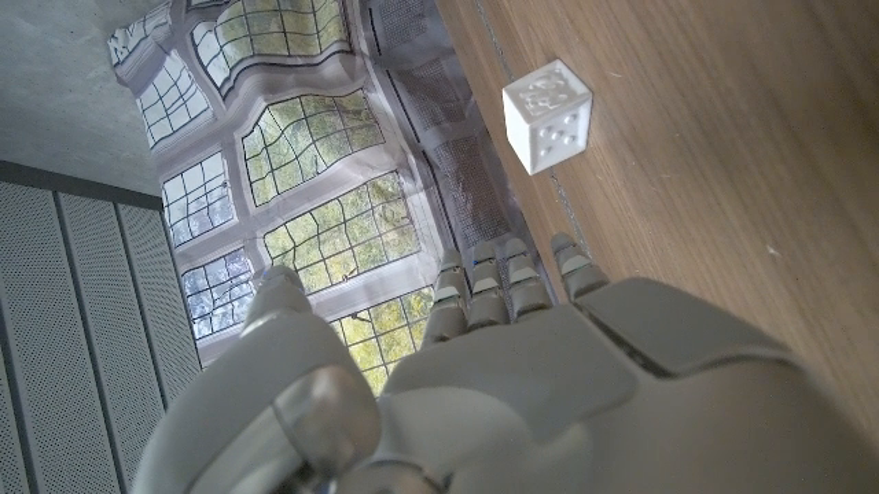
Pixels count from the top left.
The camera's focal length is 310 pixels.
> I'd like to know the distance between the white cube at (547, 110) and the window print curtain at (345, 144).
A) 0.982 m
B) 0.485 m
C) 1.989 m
B
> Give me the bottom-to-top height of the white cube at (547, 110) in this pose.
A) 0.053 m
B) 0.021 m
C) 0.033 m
A
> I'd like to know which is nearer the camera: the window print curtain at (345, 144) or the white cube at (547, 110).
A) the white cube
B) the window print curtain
A
